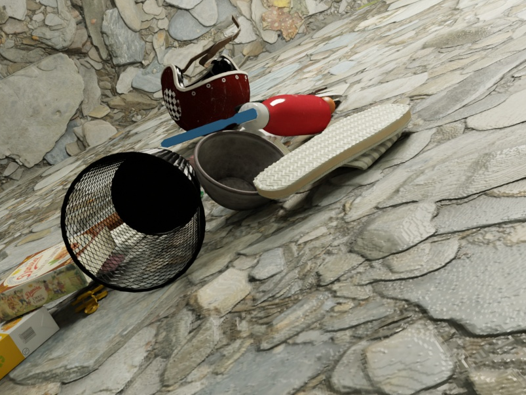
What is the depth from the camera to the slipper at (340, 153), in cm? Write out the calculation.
Edges: (253, 182), (410, 119)
Real span across the view ~ 24.1 cm
Span in the image = sqrt((410 - 253)**2 + (182 - 119)**2) = 169 px
Focal length ~ 600 px
Distance = focal length * real span / span in the image = 600 * 24.1 / 169 = 85.6 cm
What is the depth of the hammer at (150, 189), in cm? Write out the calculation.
Edges: (110, 193), (200, 194)
Real span across the view ~ 15.6 cm
Span in the image = sqrt((200 - 110)**2 + (194 - 193)**2) = 90 px
Distance = focal length * real span / span in the image = 600 * 15.6 / 90 = 104.0 cm
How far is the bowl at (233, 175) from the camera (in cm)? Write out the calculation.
Edges: (193, 154), (284, 154)
Real span across the view ~ 13.6 cm
Span in the image = 284 - 193 = 91 px
Distance = focal length * real span / span in the image = 600 * 13.6 / 91 = 89.7 cm
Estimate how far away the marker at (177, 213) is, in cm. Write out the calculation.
Edges: (199, 189), (158, 233)
Real span across the view ~ 10.6 cm
Span in the image = sqrt((199 - 158)**2 + (233 - 189)**2) = 60 px
Distance = focal length * real span / span in the image = 600 * 10.6 / 60 = 106.0 cm
